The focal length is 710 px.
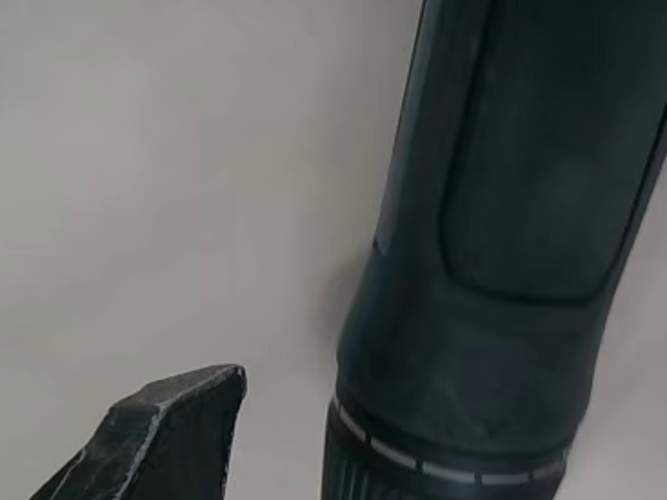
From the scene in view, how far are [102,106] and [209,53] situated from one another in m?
0.021

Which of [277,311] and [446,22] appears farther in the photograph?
[277,311]

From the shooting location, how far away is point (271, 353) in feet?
0.429

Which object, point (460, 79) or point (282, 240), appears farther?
point (282, 240)

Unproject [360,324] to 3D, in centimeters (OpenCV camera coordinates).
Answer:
(0.4, 1.0, 9.8)

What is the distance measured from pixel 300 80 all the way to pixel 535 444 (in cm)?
6.5

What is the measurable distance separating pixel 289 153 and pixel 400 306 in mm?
38

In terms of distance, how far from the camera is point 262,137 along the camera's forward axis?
11.9 centimetres

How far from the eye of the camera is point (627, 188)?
86 millimetres

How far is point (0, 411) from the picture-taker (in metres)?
0.148

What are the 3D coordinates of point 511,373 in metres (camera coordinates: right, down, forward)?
(0.023, 0.016, 0.090)

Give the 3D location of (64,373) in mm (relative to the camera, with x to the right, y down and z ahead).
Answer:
(-51, 24, 142)

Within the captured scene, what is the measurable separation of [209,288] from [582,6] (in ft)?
0.261

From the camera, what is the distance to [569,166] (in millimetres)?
83

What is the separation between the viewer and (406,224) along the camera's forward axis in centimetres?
9.1

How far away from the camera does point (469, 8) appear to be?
8.0 cm

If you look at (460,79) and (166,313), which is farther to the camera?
(166,313)

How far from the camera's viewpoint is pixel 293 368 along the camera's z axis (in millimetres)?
130

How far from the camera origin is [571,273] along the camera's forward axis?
0.293 ft

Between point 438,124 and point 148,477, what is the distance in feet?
0.164

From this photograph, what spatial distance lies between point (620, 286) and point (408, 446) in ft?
0.143
